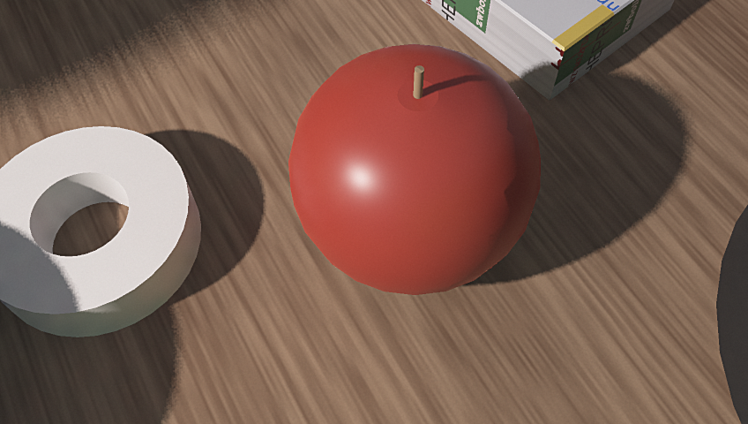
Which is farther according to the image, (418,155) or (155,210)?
(155,210)

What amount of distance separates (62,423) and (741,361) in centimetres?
20.5

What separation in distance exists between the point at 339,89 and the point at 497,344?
9.5 cm

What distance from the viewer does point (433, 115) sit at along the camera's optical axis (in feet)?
0.63

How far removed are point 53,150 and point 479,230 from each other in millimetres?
152

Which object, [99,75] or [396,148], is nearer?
[396,148]

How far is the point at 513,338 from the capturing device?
0.23 metres

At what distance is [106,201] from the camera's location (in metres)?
0.26

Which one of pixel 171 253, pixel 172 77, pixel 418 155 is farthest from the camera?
pixel 172 77

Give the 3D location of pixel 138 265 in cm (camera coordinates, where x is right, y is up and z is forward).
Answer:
(-7.4, -1.7, 22.8)

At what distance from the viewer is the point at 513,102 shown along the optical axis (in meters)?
0.21

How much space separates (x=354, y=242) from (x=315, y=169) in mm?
23

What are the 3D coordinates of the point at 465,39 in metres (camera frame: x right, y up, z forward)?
(0.038, 0.071, 0.301)

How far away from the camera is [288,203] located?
0.26 m

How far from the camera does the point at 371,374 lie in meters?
0.23

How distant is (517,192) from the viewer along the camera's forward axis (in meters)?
0.20

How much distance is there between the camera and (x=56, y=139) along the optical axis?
0.833 ft

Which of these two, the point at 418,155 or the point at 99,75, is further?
the point at 99,75

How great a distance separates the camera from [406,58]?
0.20 meters

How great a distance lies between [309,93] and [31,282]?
0.402 feet

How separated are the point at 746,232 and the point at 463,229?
9.9cm

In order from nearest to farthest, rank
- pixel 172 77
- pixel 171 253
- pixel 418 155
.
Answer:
pixel 418 155, pixel 171 253, pixel 172 77

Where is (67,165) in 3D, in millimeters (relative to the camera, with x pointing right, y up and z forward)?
(-104, 16, 248)
